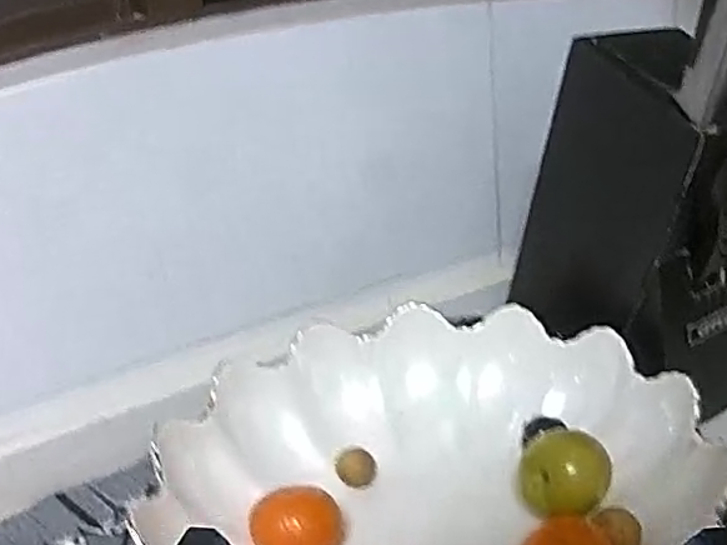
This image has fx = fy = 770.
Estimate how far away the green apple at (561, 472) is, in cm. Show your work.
Actual size ≈ 4.7 cm
Edge pixels: (518, 474), (611, 471)
Size in pixels = √((611 − 518)² + (474 − 471)²) = 93 px
Depth = focal length × actual size / size in pixels = 770 × 4.7 / 93 = 38.9 cm
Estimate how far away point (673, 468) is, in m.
0.374
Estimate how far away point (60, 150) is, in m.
0.376
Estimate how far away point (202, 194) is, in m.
0.436
